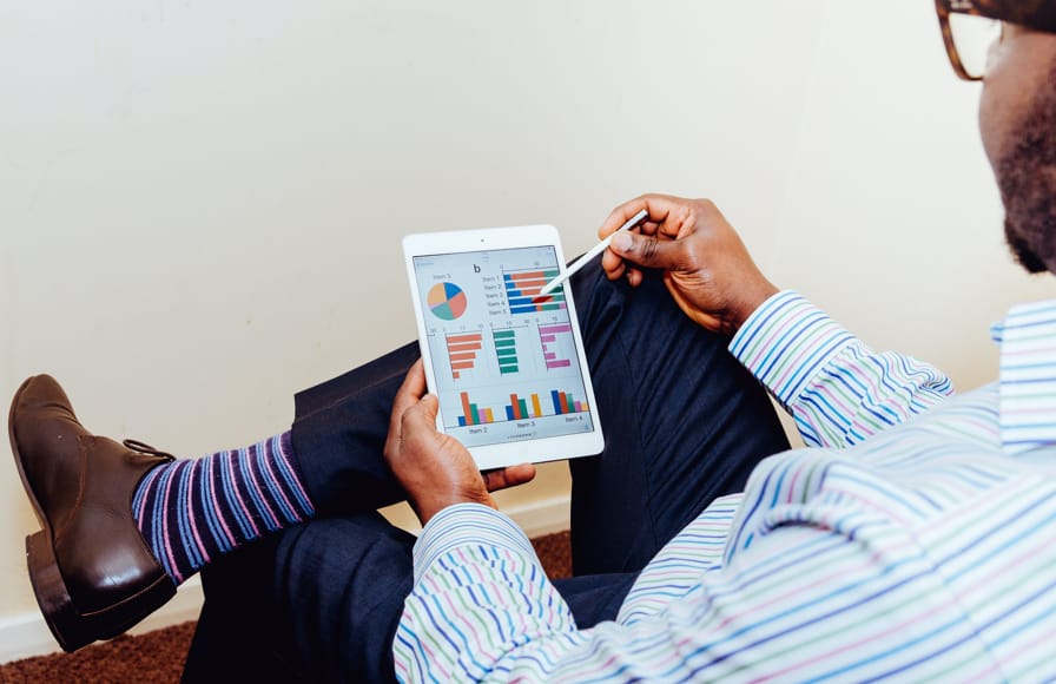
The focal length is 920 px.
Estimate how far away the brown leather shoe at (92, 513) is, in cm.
80.4
